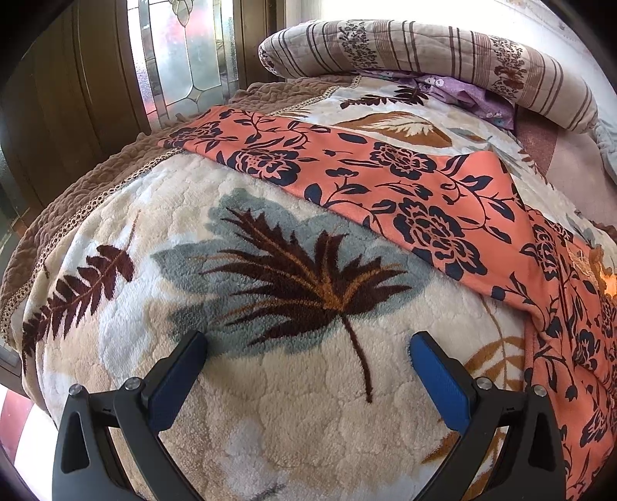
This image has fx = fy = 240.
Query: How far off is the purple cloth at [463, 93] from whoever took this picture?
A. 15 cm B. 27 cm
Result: B
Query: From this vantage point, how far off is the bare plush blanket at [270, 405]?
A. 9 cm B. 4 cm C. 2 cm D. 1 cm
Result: A
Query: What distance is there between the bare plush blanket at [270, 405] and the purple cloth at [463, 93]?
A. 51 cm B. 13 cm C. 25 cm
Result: A
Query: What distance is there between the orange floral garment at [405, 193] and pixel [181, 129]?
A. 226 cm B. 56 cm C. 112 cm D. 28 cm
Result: D
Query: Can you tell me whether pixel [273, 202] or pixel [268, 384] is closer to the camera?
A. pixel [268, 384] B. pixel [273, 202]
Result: A
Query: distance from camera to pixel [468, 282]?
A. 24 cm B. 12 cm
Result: B
